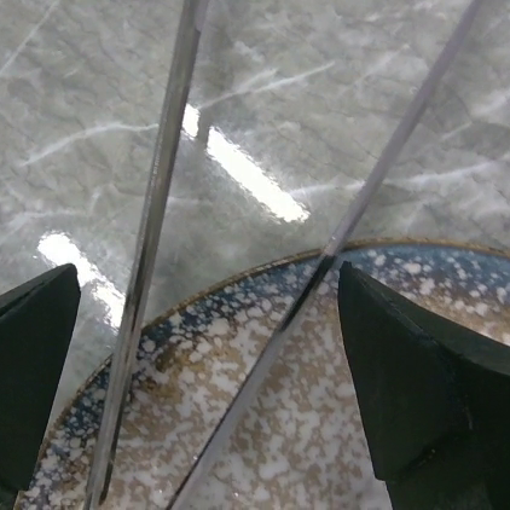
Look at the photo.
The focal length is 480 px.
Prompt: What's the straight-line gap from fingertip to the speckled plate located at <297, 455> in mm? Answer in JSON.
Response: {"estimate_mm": 74}

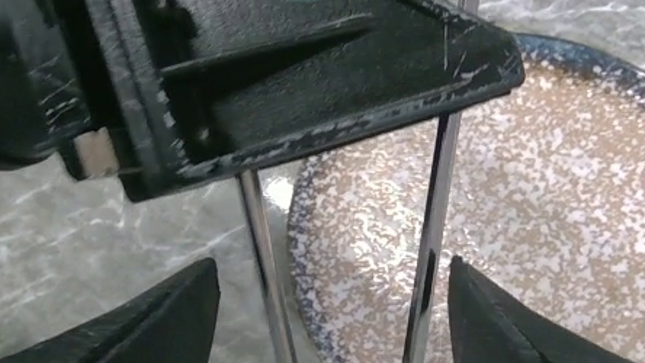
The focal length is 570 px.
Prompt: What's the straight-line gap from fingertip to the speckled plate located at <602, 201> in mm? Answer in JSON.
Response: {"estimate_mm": 257}

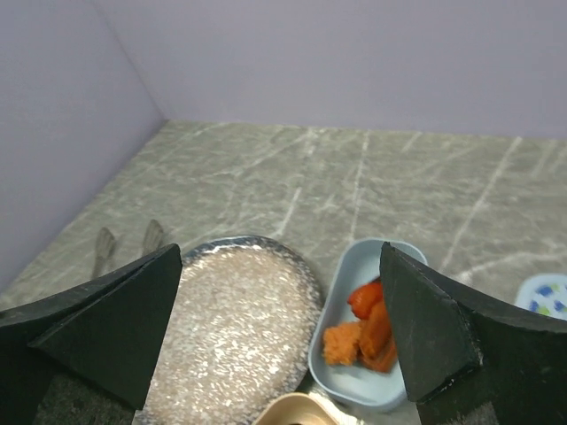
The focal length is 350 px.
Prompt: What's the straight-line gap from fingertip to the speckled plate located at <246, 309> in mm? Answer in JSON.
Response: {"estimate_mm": 334}

